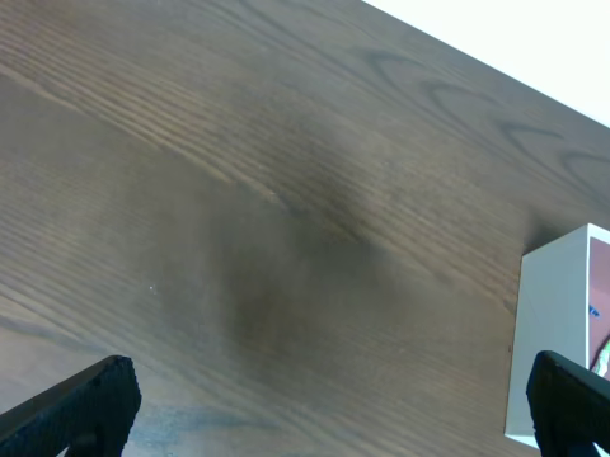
> Camera distance of pixel <99, 75>? In centimeters, please. Digits only.
42
> What depth would a depth sensor at the camera report for pixel <364, 292>? In centimeters, please. Digits only.
39
> From the camera's point of view, is pixel <299, 155> more than 20 centimeters away?
Yes.
